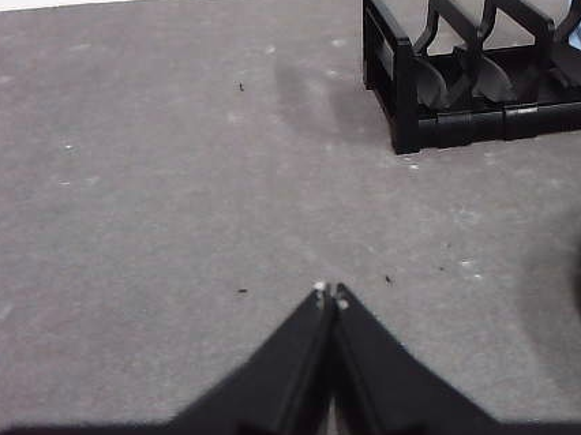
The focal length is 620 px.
- From the camera, how far is the spot at 386,315? Measure in centimetres.
- The camera is 28.6 centimetres from the spot at 386,315.
- What's the depth to the spot at 539,242? Measure in centimetres.
- That's 31.9 centimetres.
- Which is further off, the spot at 117,246 or the spot at 203,3?
- The spot at 203,3 is more distant.
- Looking at this photo, is the spot at 134,192 or the spot at 29,272 farther from where the picture was taken?
- the spot at 134,192
- What depth does the camera see the spot at 149,420 at? Measure in centimetres.
- It's 25.1 centimetres away.
- how far away is the spot at 203,3 from the spot at 134,192
Measure in centimetres.
- ~39.0 centimetres
